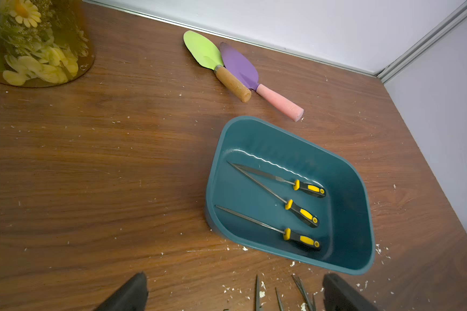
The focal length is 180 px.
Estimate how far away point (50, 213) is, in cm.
19.5
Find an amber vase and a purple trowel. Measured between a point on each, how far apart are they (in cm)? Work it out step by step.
Amber vase: pixel (33, 44), depth ≈ 19.8 cm
Purple trowel: pixel (238, 65), depth ≈ 38.0 cm
Difference in the image plane ≈ 24.5 cm
Depth difference = 38.0 − 19.8 = 18.2 cm
Total distance = √(difference in the image plane² + depth difference²) = √(24.5² + 18.2²) = 30.5 cm
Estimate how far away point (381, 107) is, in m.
0.572
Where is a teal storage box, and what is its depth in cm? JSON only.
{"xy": [254, 144], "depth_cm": 30.3}
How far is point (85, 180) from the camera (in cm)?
21.7
